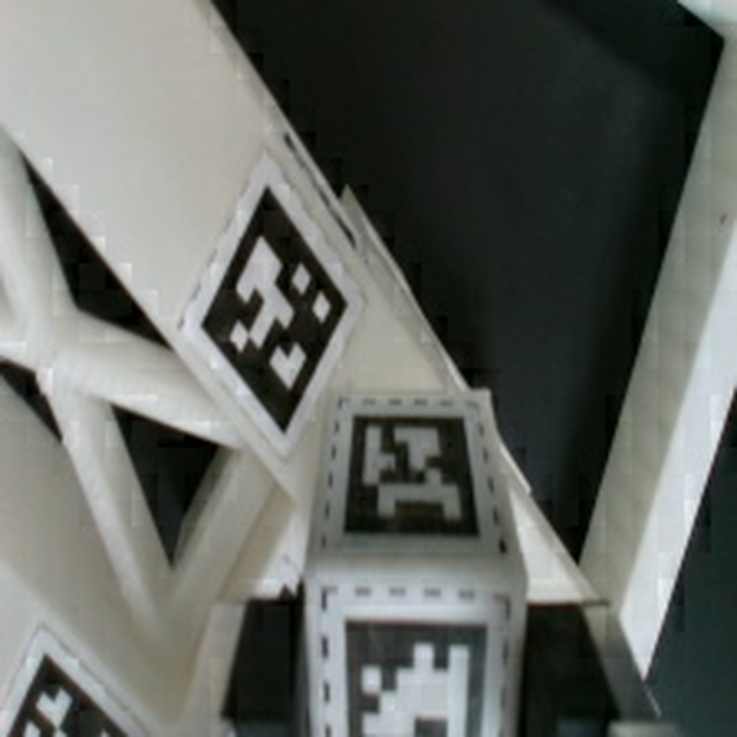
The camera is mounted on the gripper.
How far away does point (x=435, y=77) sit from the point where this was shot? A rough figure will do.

~20 cm

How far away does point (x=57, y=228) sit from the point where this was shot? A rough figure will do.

~19 cm

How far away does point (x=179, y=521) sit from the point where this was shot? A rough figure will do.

~21 cm

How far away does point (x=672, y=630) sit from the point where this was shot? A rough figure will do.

~26 cm

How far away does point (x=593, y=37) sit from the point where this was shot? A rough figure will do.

~20 cm

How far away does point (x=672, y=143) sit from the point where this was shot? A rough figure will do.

~22 cm

